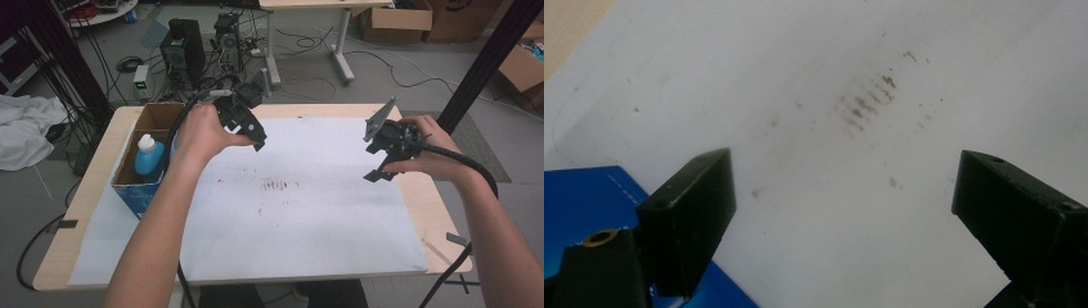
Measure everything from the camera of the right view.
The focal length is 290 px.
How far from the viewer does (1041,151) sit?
290 millimetres

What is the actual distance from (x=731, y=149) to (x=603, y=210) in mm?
123

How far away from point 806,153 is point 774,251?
11.0 cm

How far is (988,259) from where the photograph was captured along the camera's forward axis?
0.974 ft

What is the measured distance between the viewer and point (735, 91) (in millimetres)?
299

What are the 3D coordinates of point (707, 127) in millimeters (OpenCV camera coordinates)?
(-114, -27, 302)

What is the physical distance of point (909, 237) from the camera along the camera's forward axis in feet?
0.979

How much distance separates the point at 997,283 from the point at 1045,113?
181 millimetres

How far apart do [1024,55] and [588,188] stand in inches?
17.08

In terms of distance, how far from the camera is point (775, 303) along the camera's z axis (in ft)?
1.007

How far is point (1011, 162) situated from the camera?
292 mm

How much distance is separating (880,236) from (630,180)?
0.270 metres

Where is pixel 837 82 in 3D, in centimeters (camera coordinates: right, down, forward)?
(2.2, -7.2, 29.5)

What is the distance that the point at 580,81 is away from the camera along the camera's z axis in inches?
12.07

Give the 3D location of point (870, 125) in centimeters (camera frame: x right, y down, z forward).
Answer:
(5.6, -2.9, 29.5)

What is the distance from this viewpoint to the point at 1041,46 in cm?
28.6

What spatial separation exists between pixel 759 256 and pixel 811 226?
6.5 centimetres

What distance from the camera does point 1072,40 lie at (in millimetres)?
285
